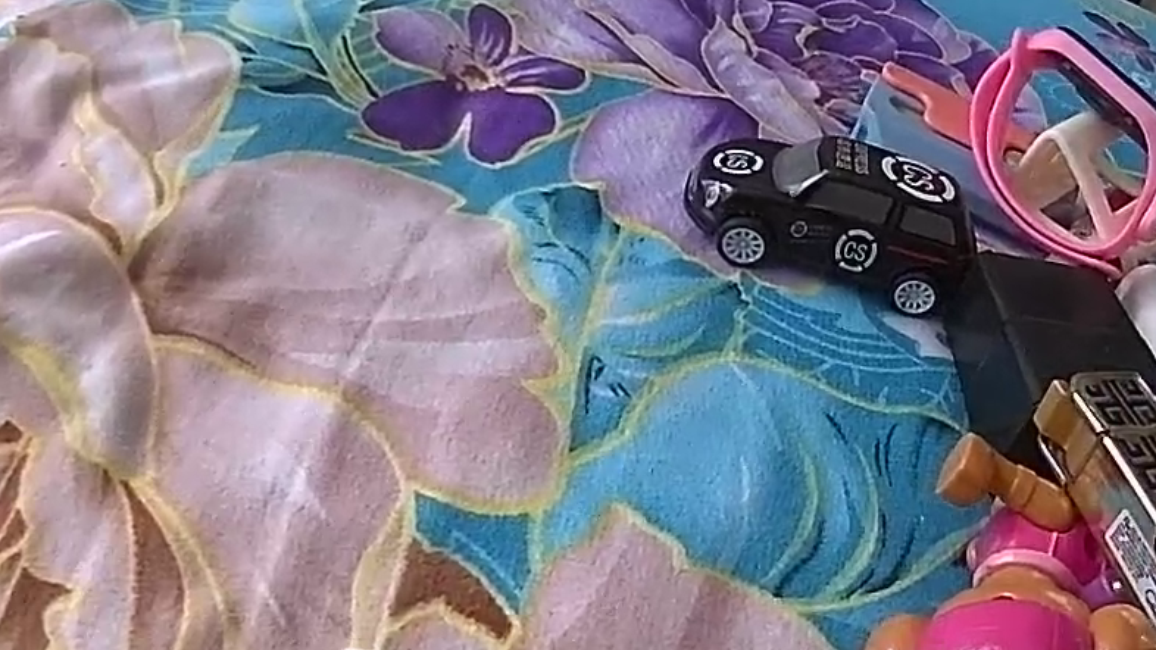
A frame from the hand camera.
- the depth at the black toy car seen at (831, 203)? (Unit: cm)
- 20.2 cm
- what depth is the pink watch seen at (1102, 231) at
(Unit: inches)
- 8.0 in
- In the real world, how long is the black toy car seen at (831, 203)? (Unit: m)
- 0.070 m
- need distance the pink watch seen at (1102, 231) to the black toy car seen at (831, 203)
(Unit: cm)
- 7.3 cm
